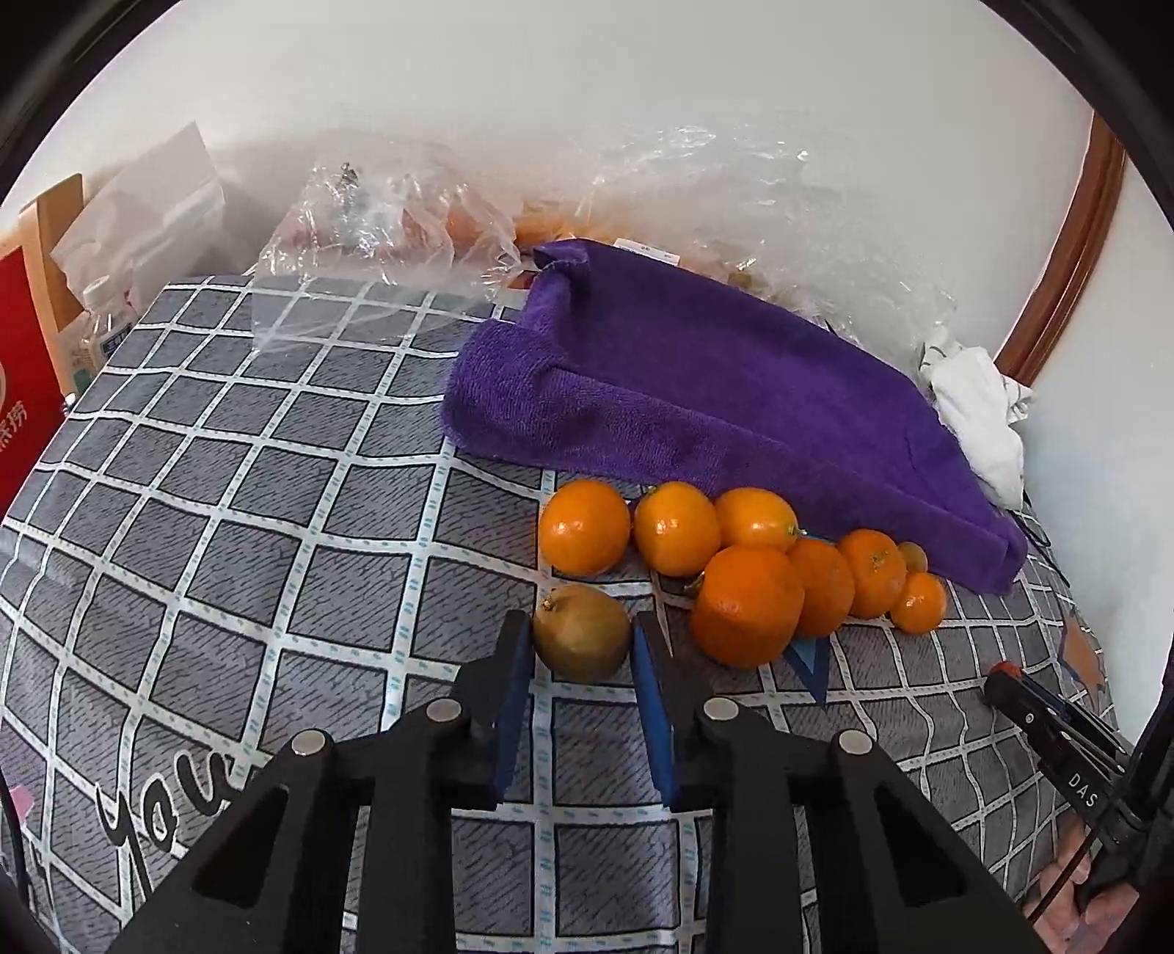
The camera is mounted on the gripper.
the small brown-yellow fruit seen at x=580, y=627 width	0.025 m
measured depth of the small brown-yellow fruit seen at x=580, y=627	0.108 m
